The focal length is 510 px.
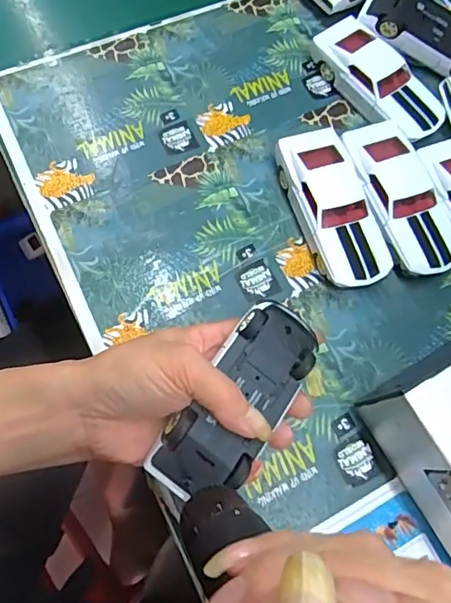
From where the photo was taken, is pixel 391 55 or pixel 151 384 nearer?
pixel 151 384

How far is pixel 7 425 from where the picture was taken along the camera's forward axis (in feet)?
0.968

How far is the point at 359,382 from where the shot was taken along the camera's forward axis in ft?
1.247

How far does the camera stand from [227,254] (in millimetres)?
395

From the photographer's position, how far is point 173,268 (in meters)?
0.387

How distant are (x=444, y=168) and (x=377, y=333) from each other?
14.2 centimetres

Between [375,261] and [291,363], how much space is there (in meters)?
0.115

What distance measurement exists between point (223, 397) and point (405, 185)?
22.4cm

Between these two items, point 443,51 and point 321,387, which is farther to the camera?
point 443,51

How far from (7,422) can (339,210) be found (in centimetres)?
26.7

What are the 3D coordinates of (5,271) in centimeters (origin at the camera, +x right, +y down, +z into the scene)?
(-49.1, -6.7, 110.4)

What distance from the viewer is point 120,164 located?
406 millimetres

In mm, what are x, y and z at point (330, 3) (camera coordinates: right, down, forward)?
(97, -271, 445)

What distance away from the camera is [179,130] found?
0.420m

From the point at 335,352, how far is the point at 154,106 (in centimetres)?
25.3

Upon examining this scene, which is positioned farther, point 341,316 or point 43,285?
point 43,285

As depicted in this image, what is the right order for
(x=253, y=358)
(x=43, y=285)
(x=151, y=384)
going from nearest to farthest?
(x=151, y=384) → (x=253, y=358) → (x=43, y=285)

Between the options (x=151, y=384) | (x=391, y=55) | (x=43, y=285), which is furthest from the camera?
(x=43, y=285)

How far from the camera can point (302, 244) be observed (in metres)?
0.406

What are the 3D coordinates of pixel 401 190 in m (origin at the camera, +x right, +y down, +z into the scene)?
(0.134, -0.085, 0.391)

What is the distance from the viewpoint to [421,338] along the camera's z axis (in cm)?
39.6

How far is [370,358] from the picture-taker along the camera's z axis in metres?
0.386

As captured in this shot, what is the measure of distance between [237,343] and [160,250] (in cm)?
11.2
